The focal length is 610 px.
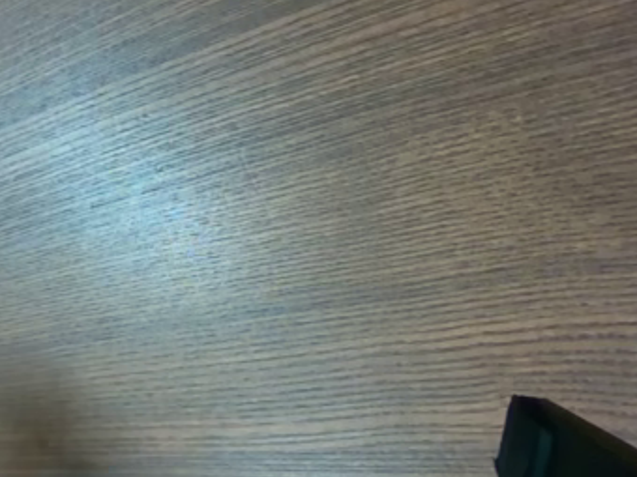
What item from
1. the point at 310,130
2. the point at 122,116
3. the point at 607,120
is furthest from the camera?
the point at 122,116

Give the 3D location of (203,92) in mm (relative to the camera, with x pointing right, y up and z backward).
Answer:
(-42, 53, -216)

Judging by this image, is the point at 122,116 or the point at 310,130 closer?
the point at 310,130

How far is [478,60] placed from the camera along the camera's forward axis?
0.186 m

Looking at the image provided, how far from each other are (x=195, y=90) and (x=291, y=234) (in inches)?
2.49

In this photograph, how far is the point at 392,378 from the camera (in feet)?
0.702

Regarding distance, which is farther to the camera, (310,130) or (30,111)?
(30,111)

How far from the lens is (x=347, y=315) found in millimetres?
215

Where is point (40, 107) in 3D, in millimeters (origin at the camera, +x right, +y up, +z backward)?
(-118, 55, -240)

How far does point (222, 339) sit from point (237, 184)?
6.1cm

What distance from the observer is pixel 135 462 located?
0.258 metres

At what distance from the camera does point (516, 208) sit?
0.192 metres

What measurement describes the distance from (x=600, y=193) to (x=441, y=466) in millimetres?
101

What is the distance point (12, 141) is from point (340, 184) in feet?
0.489

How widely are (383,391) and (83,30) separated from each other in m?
0.177

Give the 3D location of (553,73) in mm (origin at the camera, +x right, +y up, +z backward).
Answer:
(66, 47, -181)

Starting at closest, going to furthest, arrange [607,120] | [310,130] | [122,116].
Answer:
1. [607,120]
2. [310,130]
3. [122,116]

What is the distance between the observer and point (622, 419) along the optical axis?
0.194 m

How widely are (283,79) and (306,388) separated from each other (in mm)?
110

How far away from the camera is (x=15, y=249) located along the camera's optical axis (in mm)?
259

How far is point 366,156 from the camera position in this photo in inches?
7.97

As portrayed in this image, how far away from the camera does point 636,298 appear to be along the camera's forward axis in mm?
187
